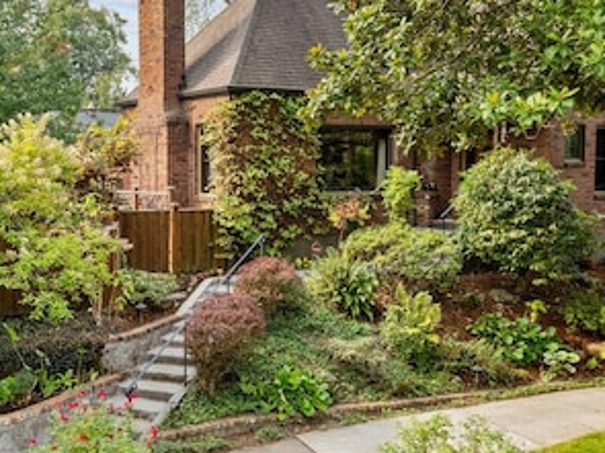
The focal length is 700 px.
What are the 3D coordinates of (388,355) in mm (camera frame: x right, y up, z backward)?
(1211, -1874, -10464)

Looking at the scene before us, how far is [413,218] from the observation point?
1719 centimetres

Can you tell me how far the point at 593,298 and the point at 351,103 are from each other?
6550 millimetres

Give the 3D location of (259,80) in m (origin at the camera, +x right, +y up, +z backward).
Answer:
(-0.96, 3.15, -14.95)

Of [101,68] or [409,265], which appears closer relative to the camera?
[409,265]

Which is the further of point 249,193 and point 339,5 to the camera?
point 249,193

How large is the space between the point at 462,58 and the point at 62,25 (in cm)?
1925

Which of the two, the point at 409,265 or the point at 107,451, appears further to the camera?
the point at 409,265

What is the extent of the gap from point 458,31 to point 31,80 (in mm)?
17892

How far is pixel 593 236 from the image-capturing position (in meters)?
13.0

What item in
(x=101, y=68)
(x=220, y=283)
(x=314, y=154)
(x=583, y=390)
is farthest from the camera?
(x=101, y=68)

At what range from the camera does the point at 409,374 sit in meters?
10.2

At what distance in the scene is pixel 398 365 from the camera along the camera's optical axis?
10.2 meters

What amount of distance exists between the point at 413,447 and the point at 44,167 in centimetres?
585

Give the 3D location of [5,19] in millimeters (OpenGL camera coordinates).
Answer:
(-9440, 6582, -20974)

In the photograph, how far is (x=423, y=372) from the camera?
34.3 ft

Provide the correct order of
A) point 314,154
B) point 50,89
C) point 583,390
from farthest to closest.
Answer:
point 50,89 → point 314,154 → point 583,390

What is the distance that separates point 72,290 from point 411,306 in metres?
5.07

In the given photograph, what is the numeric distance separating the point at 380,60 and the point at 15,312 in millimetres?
6154

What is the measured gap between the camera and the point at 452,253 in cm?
1261

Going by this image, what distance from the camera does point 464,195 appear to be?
44.5 ft

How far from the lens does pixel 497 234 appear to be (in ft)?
41.9

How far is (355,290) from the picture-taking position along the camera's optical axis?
38.9 feet
